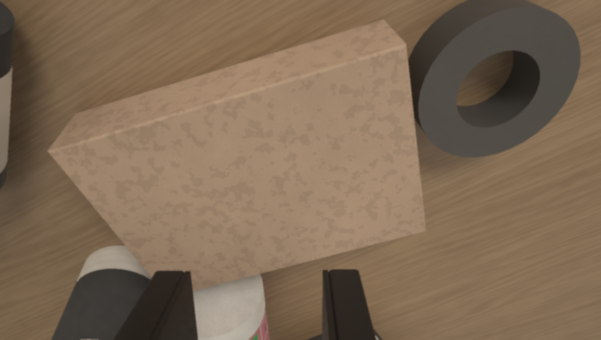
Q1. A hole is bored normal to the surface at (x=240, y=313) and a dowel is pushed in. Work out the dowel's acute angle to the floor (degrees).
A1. around 0°

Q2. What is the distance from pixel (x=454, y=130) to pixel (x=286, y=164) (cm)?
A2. around 7.0 cm

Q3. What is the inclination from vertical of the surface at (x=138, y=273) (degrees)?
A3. around 2°

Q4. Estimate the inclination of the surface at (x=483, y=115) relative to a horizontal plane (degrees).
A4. around 90°

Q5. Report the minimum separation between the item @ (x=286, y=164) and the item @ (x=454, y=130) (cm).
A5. around 0.4 cm

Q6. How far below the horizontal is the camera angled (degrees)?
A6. around 53°

